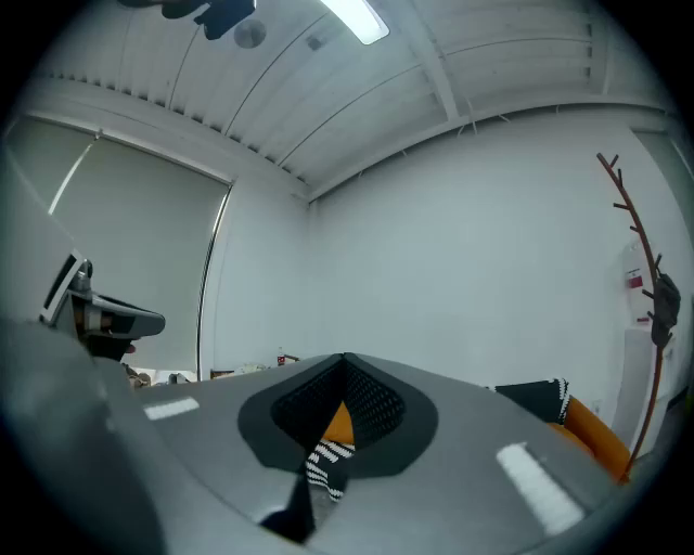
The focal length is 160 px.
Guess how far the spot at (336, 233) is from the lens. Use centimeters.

179.9 centimeters

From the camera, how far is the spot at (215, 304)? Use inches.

44.0 inches

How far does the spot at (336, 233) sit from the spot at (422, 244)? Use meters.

0.953 meters

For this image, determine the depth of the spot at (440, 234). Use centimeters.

111.1 centimeters

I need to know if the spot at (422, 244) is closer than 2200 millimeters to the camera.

yes

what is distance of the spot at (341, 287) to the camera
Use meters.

1.608 meters

